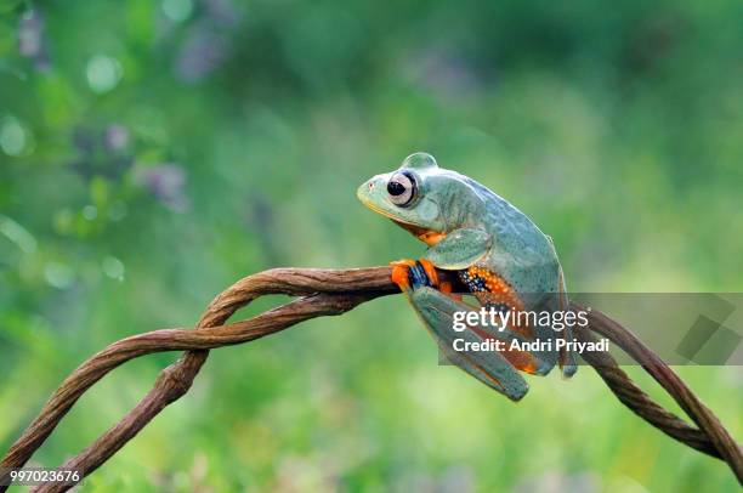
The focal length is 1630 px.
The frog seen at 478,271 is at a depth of 30.7cm.
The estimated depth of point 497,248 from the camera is 30.7cm.
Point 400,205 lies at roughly 31.7cm from the camera.
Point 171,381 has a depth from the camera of 30.6cm.
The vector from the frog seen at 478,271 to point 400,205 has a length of 2.2cm.
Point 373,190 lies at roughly 31.8cm from the camera.
